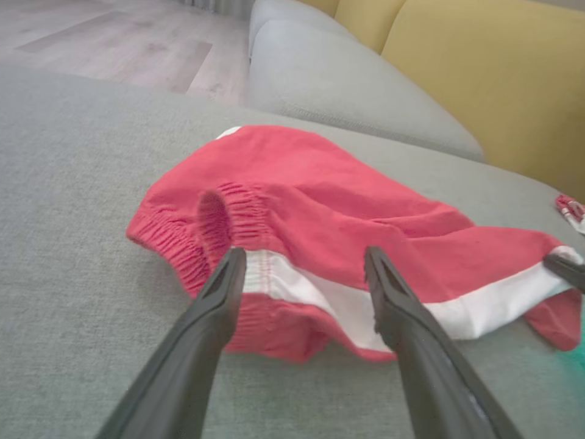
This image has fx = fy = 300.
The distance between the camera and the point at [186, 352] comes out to 6.5 cm.
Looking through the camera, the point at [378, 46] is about 153.2 cm away.
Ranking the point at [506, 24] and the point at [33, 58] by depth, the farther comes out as the point at [33, 58].
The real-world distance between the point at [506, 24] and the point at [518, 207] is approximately 71.4 cm.
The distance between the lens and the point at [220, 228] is 15.5 cm.
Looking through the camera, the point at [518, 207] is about 37.2 cm away.
